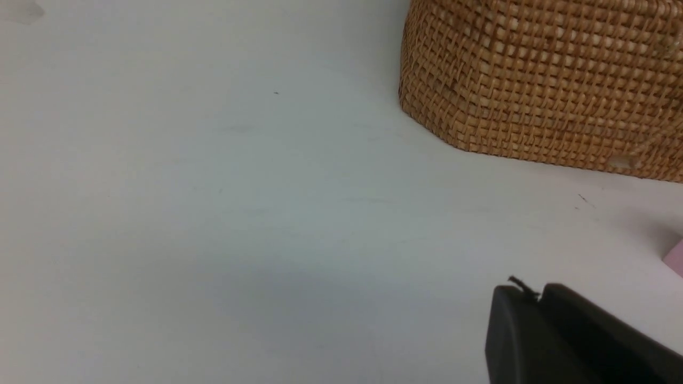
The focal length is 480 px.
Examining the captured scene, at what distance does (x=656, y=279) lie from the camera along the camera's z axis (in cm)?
27.5

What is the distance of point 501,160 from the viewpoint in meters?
0.329

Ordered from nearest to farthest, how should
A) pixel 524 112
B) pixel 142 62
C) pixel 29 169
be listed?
pixel 29 169, pixel 524 112, pixel 142 62

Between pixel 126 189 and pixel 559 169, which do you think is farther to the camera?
pixel 559 169

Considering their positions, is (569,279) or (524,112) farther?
(524,112)

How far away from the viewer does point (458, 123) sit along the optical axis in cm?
31.4

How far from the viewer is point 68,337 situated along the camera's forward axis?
0.646 ft

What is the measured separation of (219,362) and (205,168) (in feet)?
0.386

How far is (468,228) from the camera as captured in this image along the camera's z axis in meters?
0.279

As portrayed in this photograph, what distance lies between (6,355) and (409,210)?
20.1 centimetres

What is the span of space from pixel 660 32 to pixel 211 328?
27.6 cm

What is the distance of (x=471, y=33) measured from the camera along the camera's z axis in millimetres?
278

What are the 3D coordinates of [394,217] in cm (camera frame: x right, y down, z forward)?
(2.9, 1.1, 27.5)

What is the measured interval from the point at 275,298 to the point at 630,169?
26.0 cm

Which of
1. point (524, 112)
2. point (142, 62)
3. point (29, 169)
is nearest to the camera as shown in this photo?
point (29, 169)

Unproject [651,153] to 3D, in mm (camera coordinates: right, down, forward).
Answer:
(203, -29, 320)

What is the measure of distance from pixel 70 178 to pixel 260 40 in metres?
0.192

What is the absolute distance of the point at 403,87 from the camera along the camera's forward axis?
350mm

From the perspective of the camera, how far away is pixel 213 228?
24.7 cm

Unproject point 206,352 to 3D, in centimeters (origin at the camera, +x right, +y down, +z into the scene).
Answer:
(-5.7, 6.5, 20.2)

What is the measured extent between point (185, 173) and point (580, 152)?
0.251m

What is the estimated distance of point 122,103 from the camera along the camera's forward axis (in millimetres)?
305
